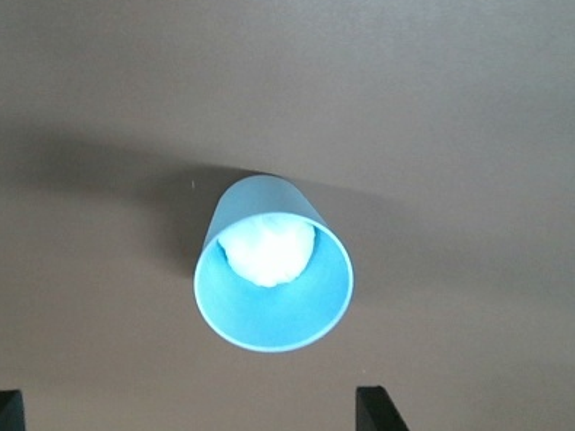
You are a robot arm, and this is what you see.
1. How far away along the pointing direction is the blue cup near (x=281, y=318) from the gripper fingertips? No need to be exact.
5 in.
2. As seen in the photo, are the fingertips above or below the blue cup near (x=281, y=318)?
Below.
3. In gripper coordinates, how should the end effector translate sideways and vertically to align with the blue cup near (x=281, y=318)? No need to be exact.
2 in right / 1 in down.
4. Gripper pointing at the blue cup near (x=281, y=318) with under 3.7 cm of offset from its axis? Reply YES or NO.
NO.
